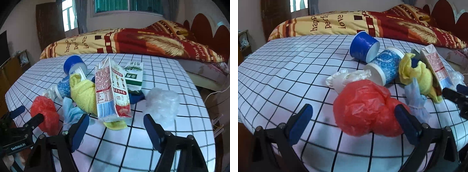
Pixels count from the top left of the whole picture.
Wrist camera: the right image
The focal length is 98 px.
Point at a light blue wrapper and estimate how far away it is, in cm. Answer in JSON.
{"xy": [414, 95], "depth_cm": 12.9}
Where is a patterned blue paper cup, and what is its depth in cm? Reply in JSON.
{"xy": [386, 67], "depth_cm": 16.7}
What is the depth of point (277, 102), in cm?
15.4
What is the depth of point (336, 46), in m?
0.366
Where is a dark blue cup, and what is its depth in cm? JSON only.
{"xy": [364, 46], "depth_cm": 23.0}
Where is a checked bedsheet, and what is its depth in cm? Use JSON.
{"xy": [275, 70], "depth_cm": 23.9}
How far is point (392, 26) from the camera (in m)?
0.460
